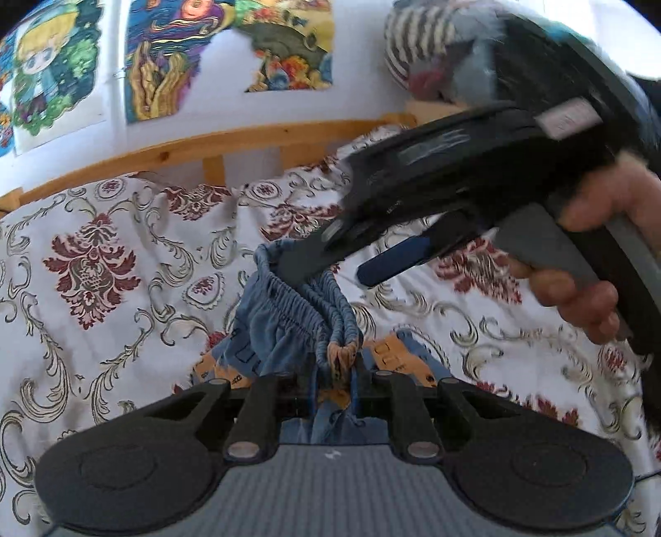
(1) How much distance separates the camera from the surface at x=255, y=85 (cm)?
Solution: 62.5
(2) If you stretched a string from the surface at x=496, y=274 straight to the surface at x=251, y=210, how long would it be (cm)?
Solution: 43.6
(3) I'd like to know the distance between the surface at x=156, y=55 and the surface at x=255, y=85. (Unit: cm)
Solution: 26.7
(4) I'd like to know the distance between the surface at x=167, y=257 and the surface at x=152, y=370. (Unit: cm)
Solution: 21.7
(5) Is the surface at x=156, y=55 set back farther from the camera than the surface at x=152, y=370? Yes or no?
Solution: Yes.
